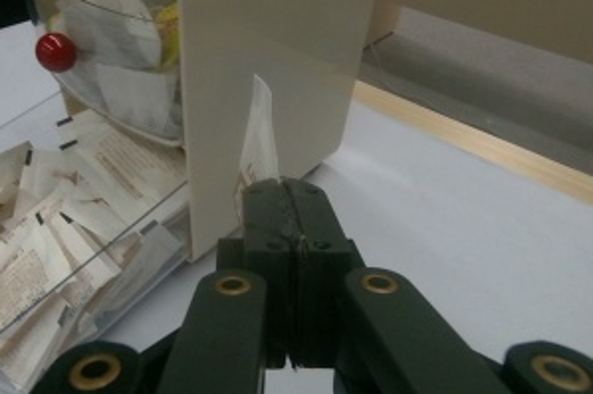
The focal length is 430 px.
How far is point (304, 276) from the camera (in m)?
0.080
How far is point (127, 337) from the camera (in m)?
0.238
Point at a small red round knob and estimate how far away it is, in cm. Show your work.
Location: (54, 46)
Endpoints: (36, 52), (76, 52)
Span in the image = 76 - 36 = 40 px
Actual span ≈ 1.7 cm
Distance from the camera = focal length · actual span / span in the image = 430 · 1.7 / 40 = 18.3 cm
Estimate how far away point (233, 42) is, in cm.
18.2
